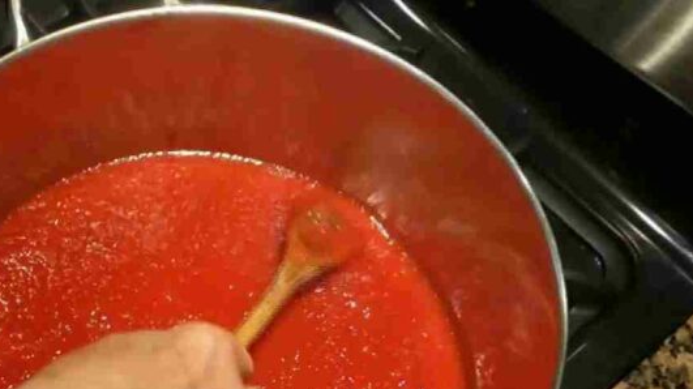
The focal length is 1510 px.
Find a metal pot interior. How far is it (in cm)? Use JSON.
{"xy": [266, 123], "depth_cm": 78.0}
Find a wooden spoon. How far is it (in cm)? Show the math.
Pixel: (302, 261)
Edge pixels: (240, 342), (339, 210)
Apparent size = √((339 − 240)² + (342 − 210)²) = 165 px
Physical size ≈ 8.3 cm
Depth = focal length × physical size ÷ apparent size = 1510 × 8.3 ÷ 165 = 76.0 cm
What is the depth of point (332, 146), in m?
0.779
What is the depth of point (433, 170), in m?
0.745
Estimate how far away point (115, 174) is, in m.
0.793
